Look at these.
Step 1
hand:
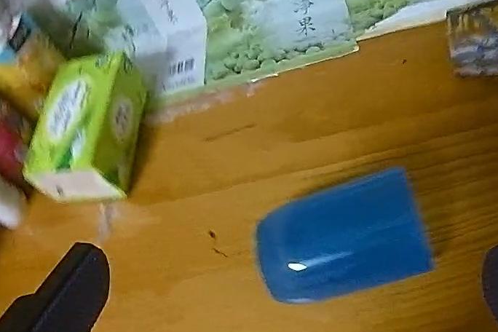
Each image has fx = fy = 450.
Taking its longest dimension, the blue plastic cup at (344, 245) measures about 99 mm.
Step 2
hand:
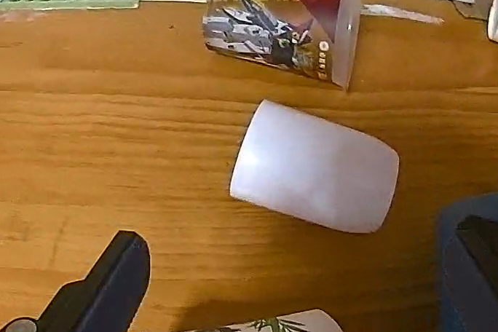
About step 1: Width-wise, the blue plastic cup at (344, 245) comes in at 64 mm.
